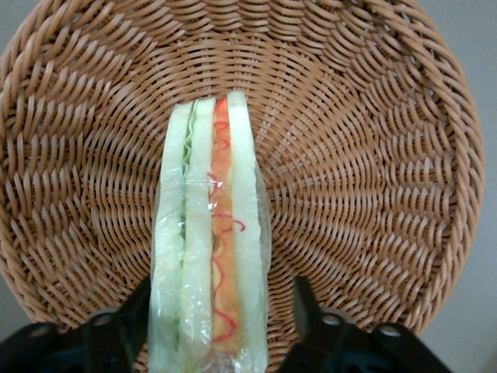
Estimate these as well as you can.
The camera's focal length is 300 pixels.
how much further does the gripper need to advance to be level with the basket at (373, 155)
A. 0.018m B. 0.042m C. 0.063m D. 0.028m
C
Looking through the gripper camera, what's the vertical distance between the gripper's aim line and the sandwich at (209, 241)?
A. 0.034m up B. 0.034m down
A
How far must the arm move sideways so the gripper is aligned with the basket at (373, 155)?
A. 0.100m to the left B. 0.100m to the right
B
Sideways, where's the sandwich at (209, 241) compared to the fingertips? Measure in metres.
0.006m to the left.
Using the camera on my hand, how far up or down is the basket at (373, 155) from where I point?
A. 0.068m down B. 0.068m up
B
